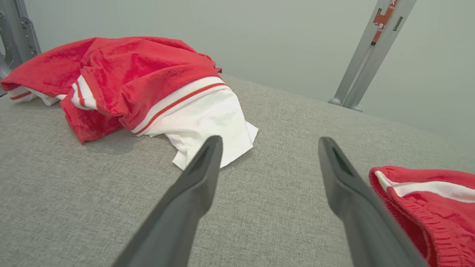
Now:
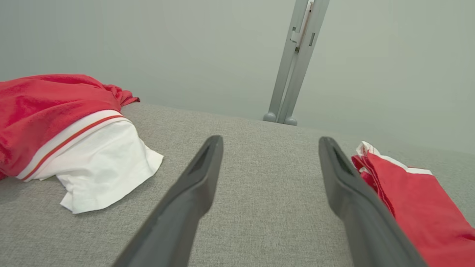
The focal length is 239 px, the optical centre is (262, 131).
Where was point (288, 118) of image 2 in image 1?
[354, 106]
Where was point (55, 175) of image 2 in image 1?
[164, 133]
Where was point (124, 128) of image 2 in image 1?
[227, 96]
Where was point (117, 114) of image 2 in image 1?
[222, 82]
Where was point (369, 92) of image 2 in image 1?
[450, 88]
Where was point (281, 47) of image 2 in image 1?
[361, 29]
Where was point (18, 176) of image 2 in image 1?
[133, 130]
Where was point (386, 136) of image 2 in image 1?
[459, 139]
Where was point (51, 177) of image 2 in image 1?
[160, 135]
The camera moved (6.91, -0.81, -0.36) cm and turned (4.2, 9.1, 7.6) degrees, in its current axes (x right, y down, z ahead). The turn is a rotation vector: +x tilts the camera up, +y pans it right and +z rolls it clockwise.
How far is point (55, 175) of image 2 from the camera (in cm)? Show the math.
Same point in image 1: (164, 133)
Lens distortion: too large to triangulate
Depth by eye ≈ 23.7 cm
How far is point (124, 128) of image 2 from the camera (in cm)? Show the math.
Same point in image 1: (227, 96)
Lens distortion: small
Without the rotation = (227, 96) rotated by (-4.2, -9.1, -7.6) degrees = (184, 120)
Parallax in x = 184 − 124 = 60 px
Pixels from centre = 184 − 262 = -78 px
Depth = (focal length × move right − pixels from centre × move ahead) / parallax = (239 × 6.91 − (-78) × (-0.36)) / 60 = (1651.49 − 28.08) / 60 = 1623.41 / 60 = 27.1 cm
